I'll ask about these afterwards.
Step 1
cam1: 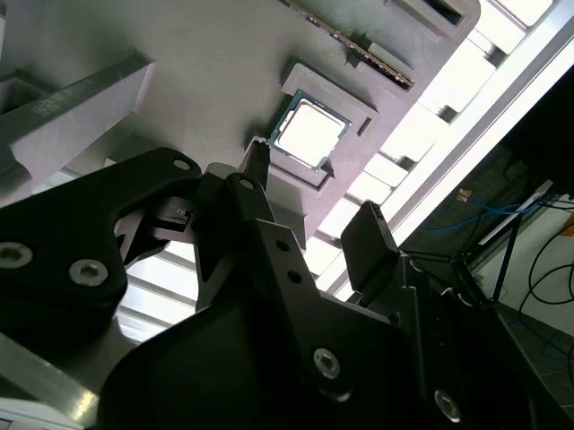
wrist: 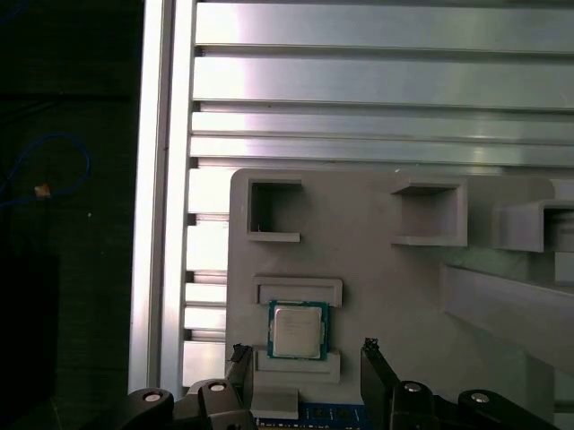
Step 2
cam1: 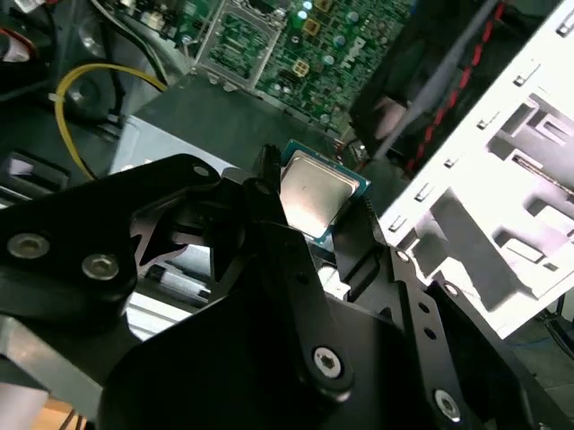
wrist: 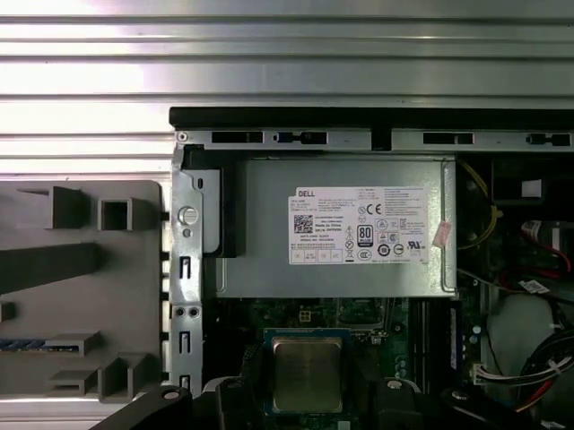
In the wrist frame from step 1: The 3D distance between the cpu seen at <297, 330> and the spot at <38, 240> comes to 119.6 cm.
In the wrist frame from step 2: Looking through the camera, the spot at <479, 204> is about 34.9 cm away.
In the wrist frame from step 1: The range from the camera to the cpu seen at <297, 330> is 22.1 cm.
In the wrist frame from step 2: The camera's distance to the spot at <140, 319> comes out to 34.5 cm.
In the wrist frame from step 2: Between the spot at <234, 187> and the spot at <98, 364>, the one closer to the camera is the spot at <234, 187>.
